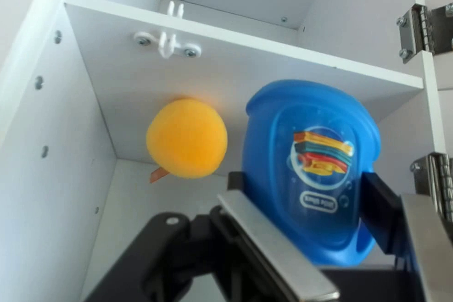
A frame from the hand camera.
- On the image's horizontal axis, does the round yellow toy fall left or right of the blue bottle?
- left
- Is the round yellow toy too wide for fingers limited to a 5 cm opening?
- yes
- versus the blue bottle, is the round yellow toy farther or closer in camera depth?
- farther
